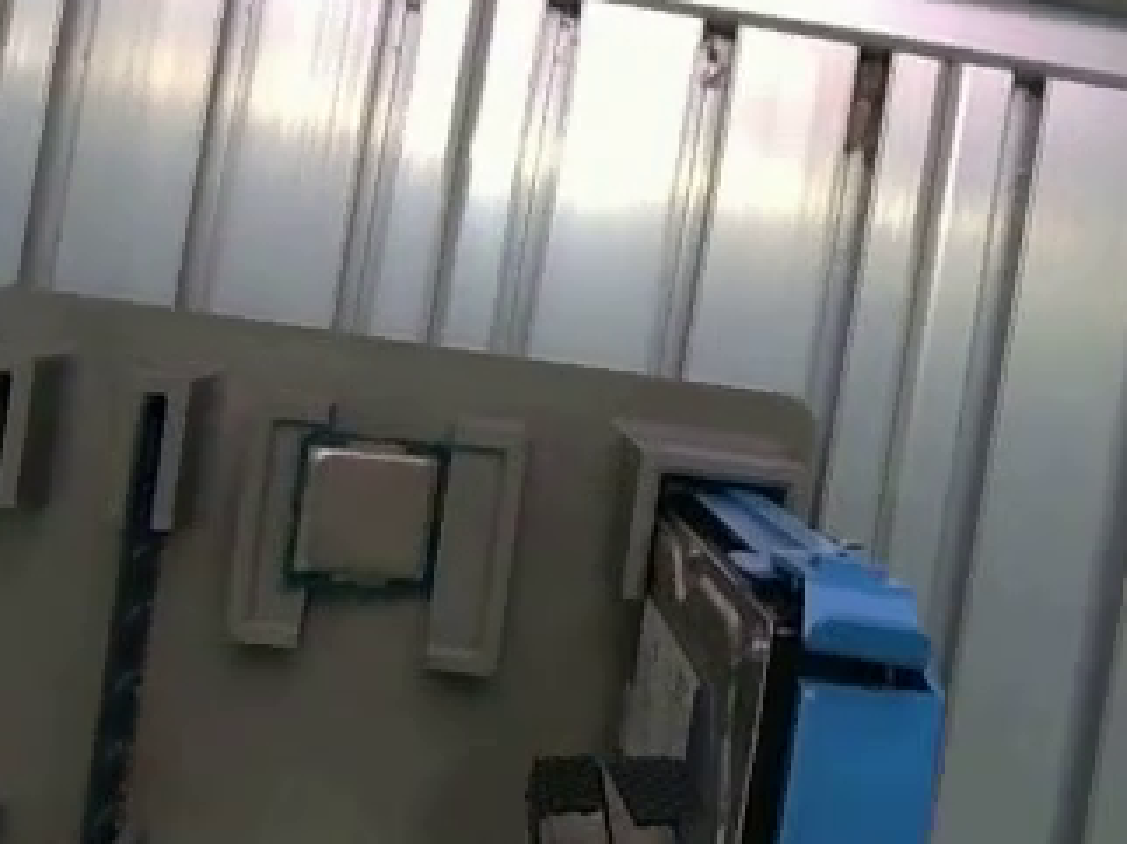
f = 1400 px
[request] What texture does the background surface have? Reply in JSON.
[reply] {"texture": "parallel ridges or grooves"}
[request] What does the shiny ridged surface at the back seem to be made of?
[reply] Metal, possibly aluminium
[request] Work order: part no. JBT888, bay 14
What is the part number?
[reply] JBT888
[request] The item seen at (708, 639) is how far from the camera (inches)? Return JSON.
[reply] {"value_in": 9.0}
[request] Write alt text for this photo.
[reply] A square chip sits in a grey holder beside a slot holding a blue-edged part, against a ridged metal surface.
